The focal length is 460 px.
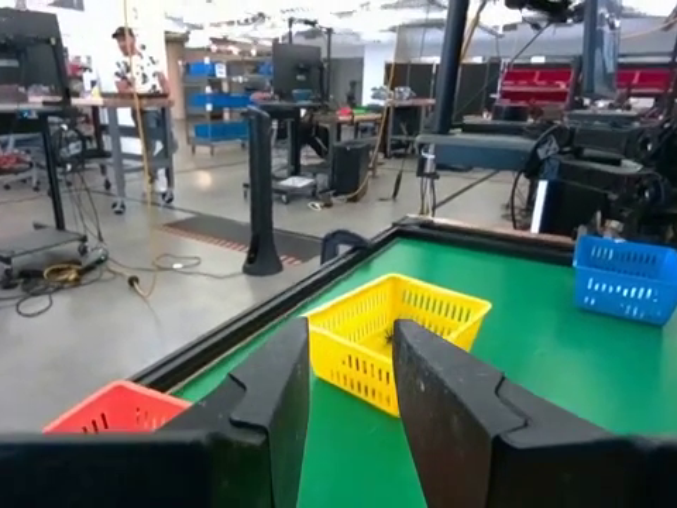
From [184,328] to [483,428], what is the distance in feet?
7.438

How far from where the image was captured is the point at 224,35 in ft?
17.022

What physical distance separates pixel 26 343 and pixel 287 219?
222.1 cm

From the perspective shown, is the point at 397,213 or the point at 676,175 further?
the point at 397,213

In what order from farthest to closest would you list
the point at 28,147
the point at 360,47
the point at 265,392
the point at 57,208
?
the point at 360,47, the point at 28,147, the point at 57,208, the point at 265,392

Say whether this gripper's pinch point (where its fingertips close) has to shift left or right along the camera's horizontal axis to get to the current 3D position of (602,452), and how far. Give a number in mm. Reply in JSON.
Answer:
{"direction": "right", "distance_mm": 20}

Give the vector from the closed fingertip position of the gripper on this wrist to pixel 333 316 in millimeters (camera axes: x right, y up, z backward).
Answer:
(-9, -37, -308)

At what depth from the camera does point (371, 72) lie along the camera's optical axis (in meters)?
5.192

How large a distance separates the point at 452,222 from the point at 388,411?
568 mm

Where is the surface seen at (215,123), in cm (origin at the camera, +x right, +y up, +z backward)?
(-150.1, 157.7, -545.8)

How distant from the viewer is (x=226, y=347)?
1.440 feet

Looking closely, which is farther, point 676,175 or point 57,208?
point 57,208

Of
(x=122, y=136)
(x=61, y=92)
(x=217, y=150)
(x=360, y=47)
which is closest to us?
(x=61, y=92)

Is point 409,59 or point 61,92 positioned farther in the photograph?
point 409,59

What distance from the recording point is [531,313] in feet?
1.797

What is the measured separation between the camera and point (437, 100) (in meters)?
1.151

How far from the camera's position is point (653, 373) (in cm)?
43.3

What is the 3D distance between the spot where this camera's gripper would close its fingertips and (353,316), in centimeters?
33.0

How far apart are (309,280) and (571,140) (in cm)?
53.5

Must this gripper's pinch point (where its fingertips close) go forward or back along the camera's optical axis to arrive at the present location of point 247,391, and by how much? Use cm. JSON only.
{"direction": "back", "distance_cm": 4.1}

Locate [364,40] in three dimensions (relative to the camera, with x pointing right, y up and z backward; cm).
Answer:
(28.0, 237.4, -511.3)

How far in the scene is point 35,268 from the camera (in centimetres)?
261.5

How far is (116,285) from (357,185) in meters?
2.514

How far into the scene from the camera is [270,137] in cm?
277.0

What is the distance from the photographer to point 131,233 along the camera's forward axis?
3451 mm

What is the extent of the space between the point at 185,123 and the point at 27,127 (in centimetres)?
298.4

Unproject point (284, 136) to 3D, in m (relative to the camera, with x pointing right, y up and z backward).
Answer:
(-0.582, 1.241, -4.811)
